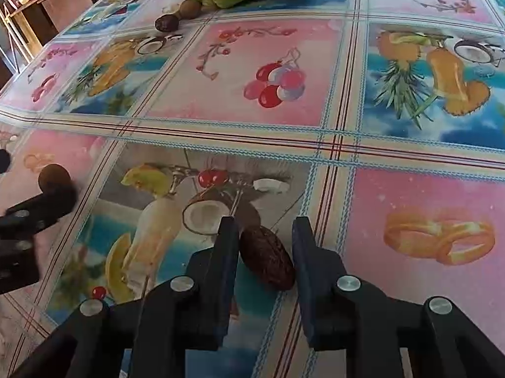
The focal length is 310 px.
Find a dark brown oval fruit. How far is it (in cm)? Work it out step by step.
Pixel: (261, 248)
Endpoints: (249, 269), (284, 248)
Size in pixels = sqrt((284 - 249)**2 + (269 - 248)**2) = 41 px
Physical size ~ 1.6 cm
Distance from the camera = focal length * physical size / size in pixels = 310 * 1.6 / 41 = 12.1 cm
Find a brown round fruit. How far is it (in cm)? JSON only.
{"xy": [52, 177], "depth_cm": 16.5}
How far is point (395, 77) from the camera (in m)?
0.179
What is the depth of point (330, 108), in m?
0.172
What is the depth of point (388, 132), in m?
0.153
